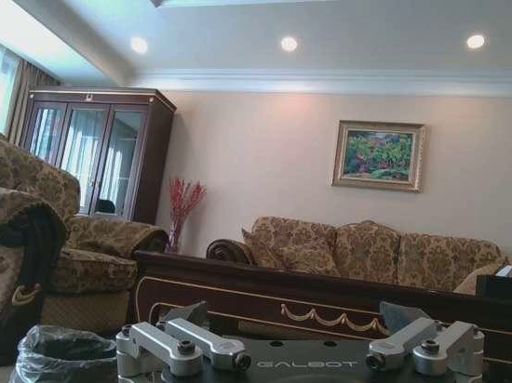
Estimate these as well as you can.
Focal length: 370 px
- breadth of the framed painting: 0.80 meters
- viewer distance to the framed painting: 3.49 meters
